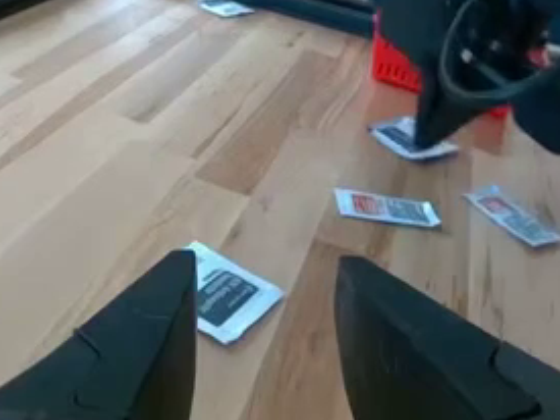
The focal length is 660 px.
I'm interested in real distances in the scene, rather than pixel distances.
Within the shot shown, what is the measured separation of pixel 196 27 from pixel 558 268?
0.395m

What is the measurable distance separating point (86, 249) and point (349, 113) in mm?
278

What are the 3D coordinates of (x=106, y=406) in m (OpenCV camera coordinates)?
(-0.016, 0.018, 0.059)

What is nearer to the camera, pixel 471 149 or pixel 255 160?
pixel 255 160

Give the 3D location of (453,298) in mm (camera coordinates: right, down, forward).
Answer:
(91, 47, 365)

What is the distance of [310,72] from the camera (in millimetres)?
598

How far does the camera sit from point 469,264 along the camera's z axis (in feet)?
1.305

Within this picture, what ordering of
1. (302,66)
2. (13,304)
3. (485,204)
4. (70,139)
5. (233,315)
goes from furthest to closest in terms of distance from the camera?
(302,66)
(485,204)
(70,139)
(233,315)
(13,304)

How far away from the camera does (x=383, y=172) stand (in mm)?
468

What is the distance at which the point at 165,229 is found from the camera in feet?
1.176

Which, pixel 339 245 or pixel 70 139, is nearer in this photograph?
pixel 339 245

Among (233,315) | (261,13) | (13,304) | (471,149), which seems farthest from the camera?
(261,13)

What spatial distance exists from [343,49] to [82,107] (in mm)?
312

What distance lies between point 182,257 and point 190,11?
2.012ft

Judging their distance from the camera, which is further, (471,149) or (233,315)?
(471,149)

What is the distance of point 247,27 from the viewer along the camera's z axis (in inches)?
26.23

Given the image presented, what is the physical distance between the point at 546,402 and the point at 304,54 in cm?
59.6

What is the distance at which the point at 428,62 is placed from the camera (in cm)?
40.1

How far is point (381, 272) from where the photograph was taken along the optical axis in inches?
3.97

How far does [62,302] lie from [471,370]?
0.841 feet

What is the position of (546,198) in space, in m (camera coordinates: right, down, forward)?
(0.190, -0.009, 0.492)

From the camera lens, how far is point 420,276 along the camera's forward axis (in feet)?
1.230

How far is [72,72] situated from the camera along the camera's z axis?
493 millimetres
